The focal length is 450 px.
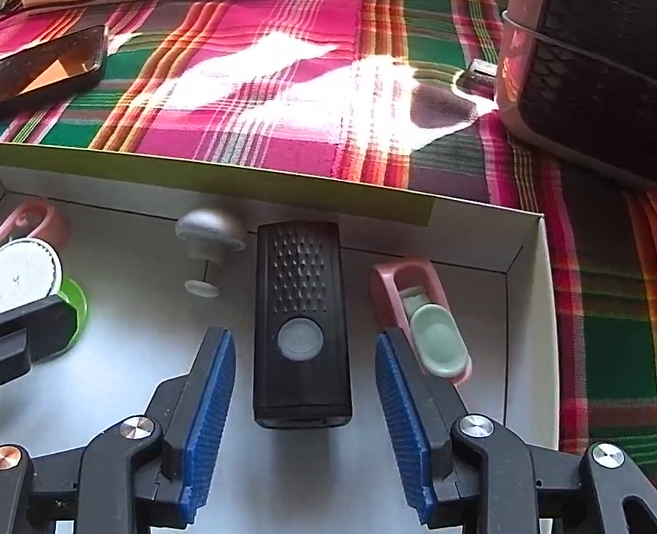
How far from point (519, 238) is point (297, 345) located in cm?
8.2

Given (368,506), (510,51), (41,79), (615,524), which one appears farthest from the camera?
(41,79)

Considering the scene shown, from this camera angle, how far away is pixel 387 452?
5.10 inches

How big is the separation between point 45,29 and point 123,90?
0.164 metres

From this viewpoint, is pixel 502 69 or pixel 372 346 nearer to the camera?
pixel 372 346

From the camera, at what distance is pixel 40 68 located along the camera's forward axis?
228mm

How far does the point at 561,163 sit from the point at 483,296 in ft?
0.302

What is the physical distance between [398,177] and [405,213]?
5.0 cm

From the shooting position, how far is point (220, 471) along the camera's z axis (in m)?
0.125

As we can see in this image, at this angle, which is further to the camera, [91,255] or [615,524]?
[91,255]

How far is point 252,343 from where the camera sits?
0.484 feet

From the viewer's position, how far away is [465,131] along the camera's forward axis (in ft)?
0.686

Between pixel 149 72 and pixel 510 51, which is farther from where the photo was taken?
pixel 149 72

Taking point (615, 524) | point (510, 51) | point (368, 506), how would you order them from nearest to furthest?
point (615, 524) → point (368, 506) → point (510, 51)

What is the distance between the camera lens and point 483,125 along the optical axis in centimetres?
21.1

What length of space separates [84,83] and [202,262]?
15.7cm

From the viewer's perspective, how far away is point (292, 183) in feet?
0.475

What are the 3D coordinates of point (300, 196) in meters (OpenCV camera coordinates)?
(-0.009, -0.023, 0.149)

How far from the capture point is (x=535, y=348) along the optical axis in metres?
0.123

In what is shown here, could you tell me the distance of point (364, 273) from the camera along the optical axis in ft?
0.527

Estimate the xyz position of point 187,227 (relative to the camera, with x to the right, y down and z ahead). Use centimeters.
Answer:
(-4.7, -1.3, 14.4)

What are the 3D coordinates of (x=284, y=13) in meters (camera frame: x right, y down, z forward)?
(-0.029, -0.174, 0.276)

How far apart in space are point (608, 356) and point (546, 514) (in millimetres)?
103
